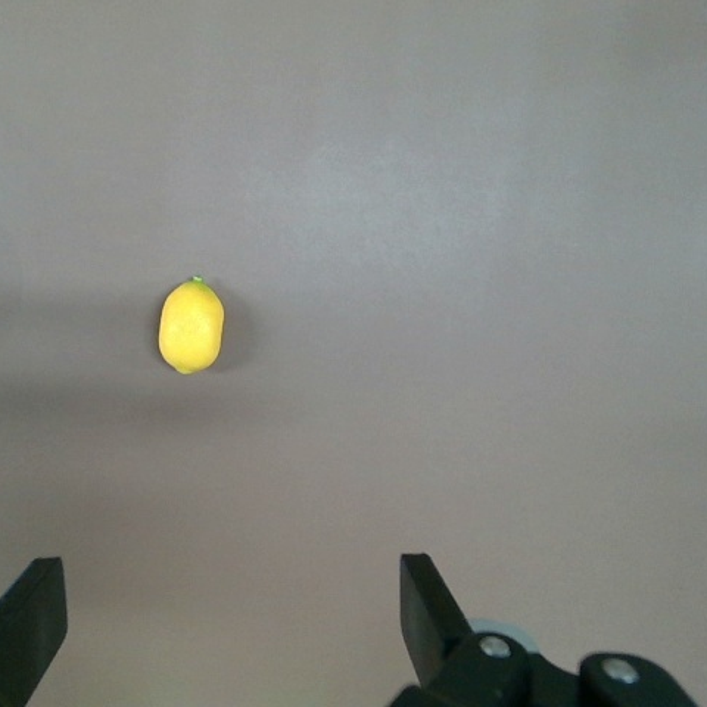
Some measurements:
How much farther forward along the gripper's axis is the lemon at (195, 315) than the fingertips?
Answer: 366 mm.
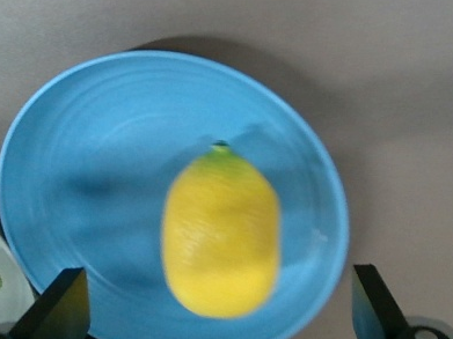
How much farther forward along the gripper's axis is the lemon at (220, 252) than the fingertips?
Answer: 43 mm.
